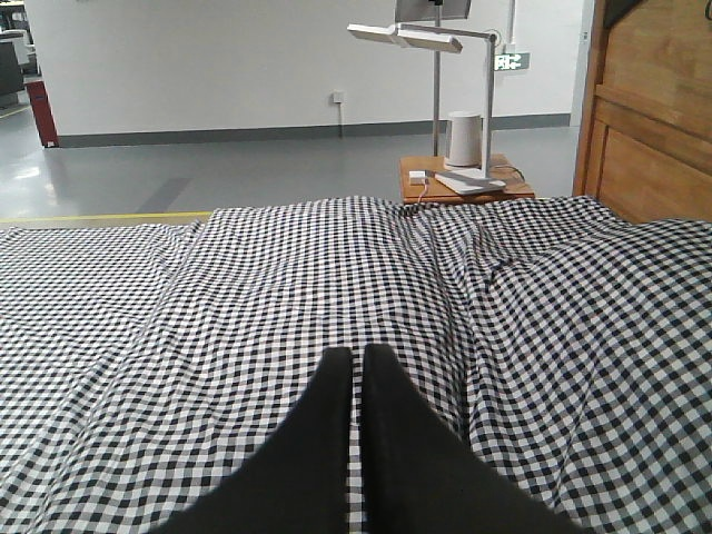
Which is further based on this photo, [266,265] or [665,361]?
[266,265]

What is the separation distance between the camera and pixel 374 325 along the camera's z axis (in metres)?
0.821

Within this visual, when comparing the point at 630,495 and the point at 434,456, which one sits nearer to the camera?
the point at 434,456

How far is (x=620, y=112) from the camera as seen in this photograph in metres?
1.283

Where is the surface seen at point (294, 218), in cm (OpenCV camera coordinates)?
(-15.6, -7.5, 131.4)

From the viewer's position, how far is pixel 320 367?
0.104 meters

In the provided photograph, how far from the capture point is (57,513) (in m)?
0.563

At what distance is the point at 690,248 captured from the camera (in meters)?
0.758

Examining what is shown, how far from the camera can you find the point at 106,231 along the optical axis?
1536 millimetres

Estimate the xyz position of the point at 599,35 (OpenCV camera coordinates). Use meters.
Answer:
(0.573, -0.516, 1.339)

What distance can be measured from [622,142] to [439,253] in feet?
1.827

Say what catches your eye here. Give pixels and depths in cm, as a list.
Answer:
- white lamp [406, 37]: 129.5 cm
- wooden panel [651, 124]: 113.1 cm
- white cylinder [464, 136]: 185.6 cm

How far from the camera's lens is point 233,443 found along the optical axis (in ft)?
2.069

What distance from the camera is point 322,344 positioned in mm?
811

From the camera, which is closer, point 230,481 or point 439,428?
point 230,481

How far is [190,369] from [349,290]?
0.282 meters

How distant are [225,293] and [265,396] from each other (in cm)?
34.7

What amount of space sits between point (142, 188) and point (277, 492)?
148.88 inches
